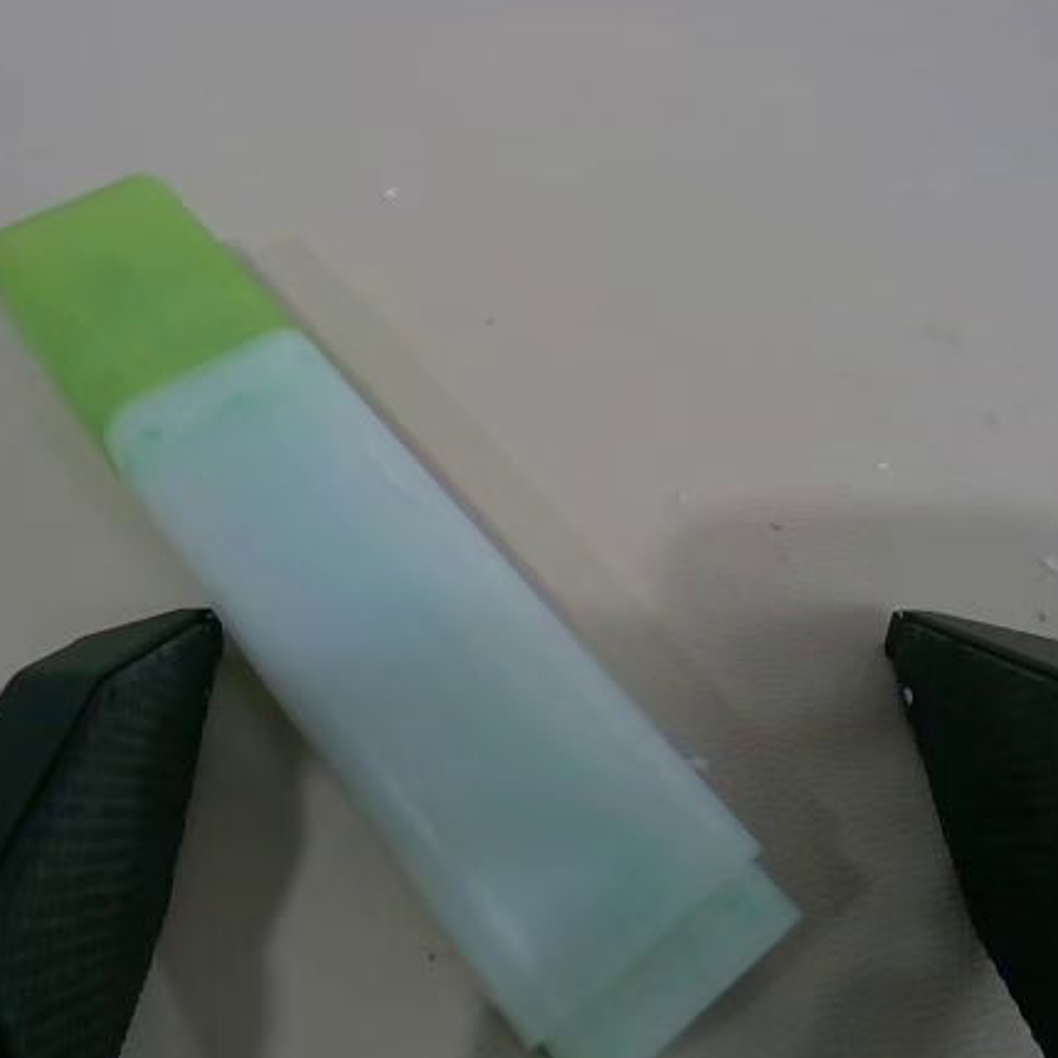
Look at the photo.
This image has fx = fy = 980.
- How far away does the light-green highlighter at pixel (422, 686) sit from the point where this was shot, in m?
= 0.088
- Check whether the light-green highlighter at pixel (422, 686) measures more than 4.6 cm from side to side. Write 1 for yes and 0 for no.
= 0
